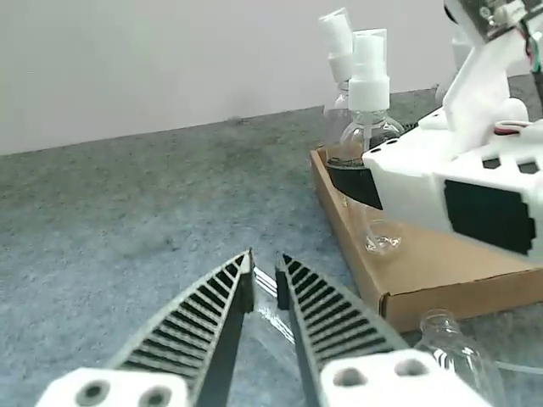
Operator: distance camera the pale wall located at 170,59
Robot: The pale wall located at 170,59 sits about 418 millimeters away.
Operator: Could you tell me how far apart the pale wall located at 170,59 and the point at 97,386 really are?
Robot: 401 millimeters or so.
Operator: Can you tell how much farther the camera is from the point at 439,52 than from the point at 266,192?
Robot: 86 millimeters, approximately.
